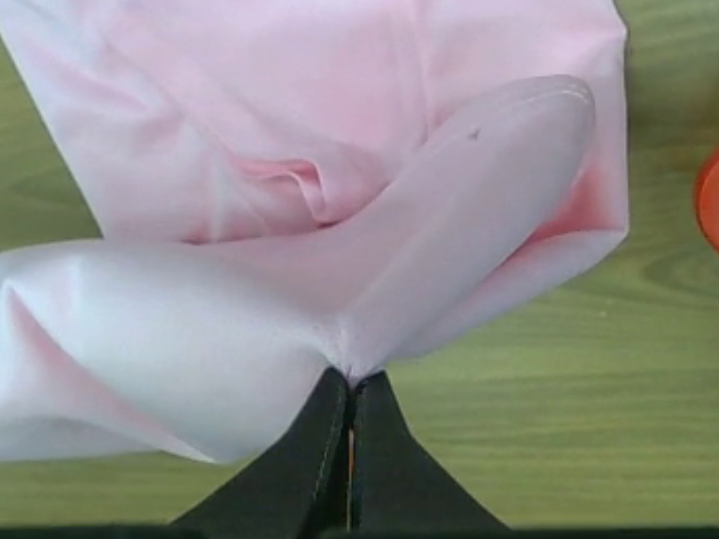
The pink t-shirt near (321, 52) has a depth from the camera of 34.3 centimeters.
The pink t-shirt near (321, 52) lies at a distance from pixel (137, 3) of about 8.7 centimeters.
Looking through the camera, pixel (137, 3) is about 36.1 centimeters away.
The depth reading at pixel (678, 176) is 31.6 centimeters.
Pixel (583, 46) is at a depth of 31.0 centimeters.
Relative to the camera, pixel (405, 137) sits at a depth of 34.1 centimeters.
